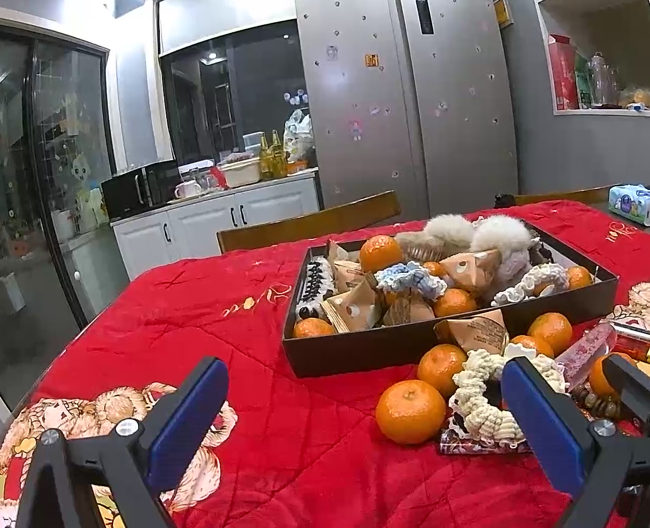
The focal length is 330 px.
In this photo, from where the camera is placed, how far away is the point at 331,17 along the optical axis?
1.05m

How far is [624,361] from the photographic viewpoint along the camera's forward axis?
8.8 cm

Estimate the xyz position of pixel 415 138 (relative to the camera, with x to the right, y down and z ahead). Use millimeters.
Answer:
(360, -520, 1230)

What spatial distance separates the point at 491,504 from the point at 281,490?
0.12 m

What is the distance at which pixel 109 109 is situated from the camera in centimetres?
177.3

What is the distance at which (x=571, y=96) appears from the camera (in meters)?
0.84

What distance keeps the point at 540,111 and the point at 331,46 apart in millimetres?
908

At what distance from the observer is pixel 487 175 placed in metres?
1.27

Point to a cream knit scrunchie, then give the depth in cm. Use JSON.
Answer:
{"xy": [486, 396], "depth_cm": 16.0}

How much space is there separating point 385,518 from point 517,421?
0.10 m

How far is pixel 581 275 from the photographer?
0.23 meters

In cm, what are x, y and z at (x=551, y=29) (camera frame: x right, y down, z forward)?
(85.8, -94.8, 79.6)

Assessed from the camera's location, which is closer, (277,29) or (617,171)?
(617,171)

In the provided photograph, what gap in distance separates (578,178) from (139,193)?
2166 mm

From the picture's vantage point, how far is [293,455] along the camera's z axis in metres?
0.18

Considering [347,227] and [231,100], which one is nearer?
[347,227]

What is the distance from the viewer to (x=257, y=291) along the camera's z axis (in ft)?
1.41

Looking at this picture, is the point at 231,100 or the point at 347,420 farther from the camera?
the point at 231,100

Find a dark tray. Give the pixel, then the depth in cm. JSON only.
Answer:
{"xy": [364, 351], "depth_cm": 24.4}
